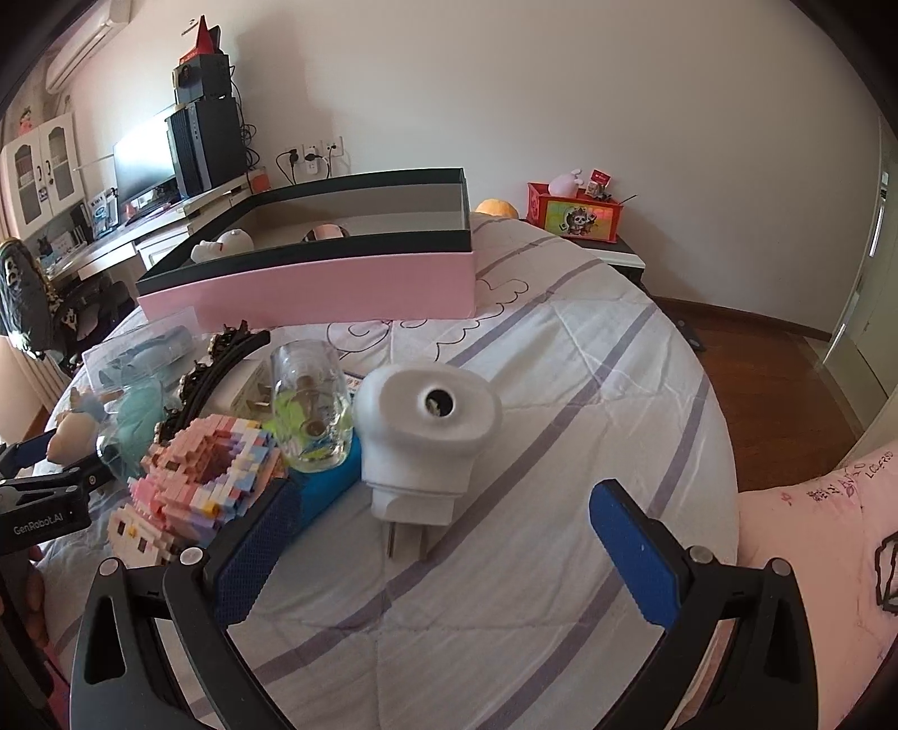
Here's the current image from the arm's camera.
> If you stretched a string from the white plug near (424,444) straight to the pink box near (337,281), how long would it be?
14.5 cm.
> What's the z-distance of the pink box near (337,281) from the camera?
20.2 cm.
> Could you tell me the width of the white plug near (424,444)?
3.8 cm.
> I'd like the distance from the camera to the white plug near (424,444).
9.7 cm.
